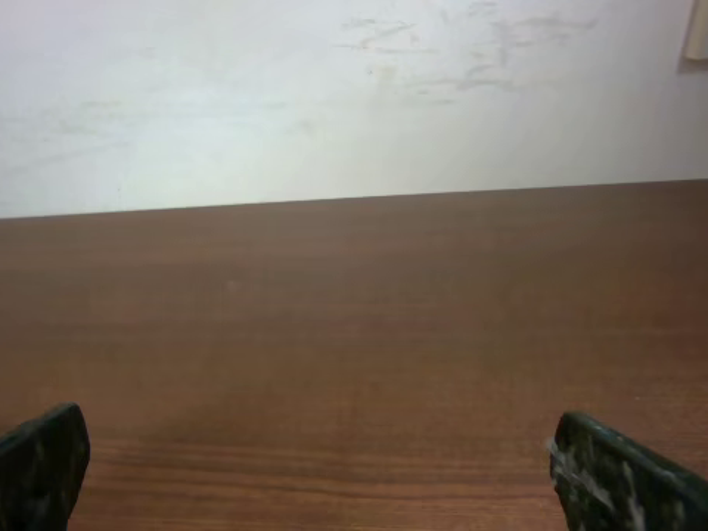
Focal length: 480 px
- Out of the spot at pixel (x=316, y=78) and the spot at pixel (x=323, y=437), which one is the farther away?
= spot at pixel (x=316, y=78)
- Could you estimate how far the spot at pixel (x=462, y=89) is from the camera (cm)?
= 55.6
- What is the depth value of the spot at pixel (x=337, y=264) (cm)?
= 48.6
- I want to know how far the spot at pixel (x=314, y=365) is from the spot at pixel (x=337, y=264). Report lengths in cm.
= 14.8
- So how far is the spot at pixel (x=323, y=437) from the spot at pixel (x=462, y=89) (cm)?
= 42.6
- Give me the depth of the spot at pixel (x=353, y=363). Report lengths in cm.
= 35.9
